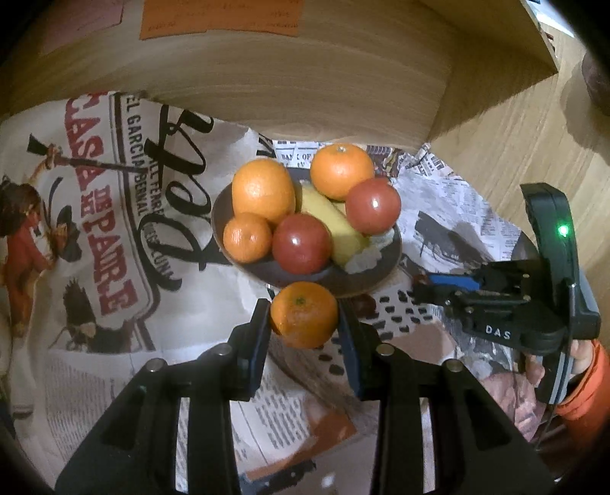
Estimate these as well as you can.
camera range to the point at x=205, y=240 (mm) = 208
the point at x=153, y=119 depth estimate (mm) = 159
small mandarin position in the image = x=303, y=315
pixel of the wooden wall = x=305, y=77
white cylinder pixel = Can't see any white cylinder.
